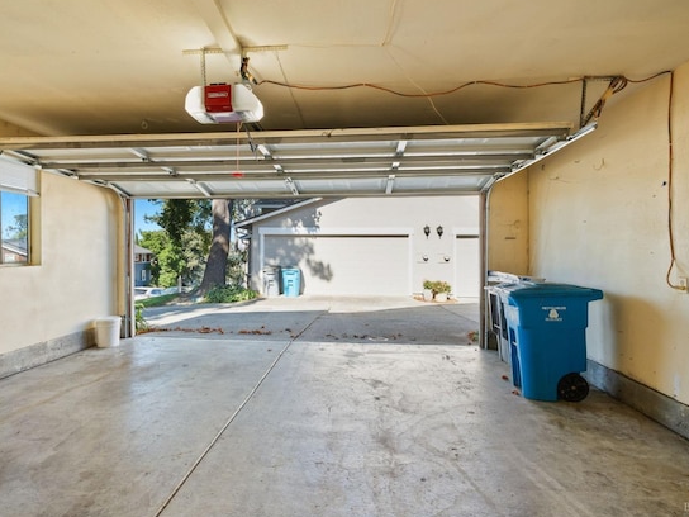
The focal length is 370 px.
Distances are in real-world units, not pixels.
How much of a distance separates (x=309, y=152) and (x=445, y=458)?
10.1 feet

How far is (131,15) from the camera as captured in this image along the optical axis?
2.23 m

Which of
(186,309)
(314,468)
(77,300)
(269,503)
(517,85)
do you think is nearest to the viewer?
(269,503)

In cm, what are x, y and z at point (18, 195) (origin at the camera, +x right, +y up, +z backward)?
(-399, 77, -428)

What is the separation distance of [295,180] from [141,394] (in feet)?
10.4

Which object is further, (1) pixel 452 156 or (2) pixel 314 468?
(1) pixel 452 156

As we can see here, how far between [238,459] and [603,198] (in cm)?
420

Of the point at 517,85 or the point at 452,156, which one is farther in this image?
the point at 452,156

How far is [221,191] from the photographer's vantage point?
18.6 feet

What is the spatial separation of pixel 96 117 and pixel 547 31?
4.28 meters

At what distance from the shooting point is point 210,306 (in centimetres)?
1093

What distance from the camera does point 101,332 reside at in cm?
546

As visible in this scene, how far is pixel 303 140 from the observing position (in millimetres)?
3577

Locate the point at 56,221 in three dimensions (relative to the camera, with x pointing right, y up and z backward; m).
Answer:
(-3.90, 0.51, -4.77)

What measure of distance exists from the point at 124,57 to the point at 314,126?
6.83 ft

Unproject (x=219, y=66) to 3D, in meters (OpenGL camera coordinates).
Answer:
(-1.01, 1.54, -2.90)

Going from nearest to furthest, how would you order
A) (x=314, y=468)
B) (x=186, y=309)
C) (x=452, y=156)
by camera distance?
(x=314, y=468)
(x=452, y=156)
(x=186, y=309)

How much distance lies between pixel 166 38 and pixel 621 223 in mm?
4240

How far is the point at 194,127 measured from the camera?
4.32 m

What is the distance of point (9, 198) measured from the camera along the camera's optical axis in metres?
4.16

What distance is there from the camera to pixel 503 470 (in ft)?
8.13

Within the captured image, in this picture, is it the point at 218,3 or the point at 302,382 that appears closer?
the point at 218,3

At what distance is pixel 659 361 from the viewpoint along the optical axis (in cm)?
326
